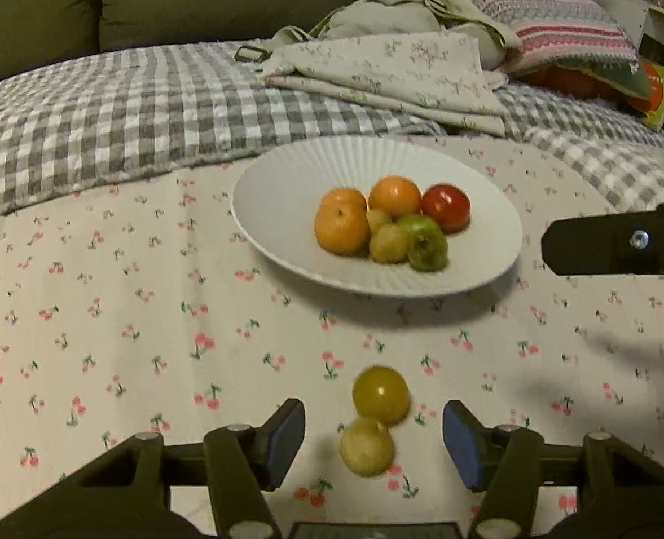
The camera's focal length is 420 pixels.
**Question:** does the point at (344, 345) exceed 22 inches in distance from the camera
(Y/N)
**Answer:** N

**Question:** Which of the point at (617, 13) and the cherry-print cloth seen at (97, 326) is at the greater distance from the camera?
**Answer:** the point at (617, 13)

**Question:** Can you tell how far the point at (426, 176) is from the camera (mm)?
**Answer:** 364 millimeters

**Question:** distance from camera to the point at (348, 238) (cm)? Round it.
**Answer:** 28 centimeters

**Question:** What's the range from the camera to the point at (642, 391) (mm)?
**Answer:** 219 millimeters

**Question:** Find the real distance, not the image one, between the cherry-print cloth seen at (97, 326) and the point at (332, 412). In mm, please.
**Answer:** 163 millimeters

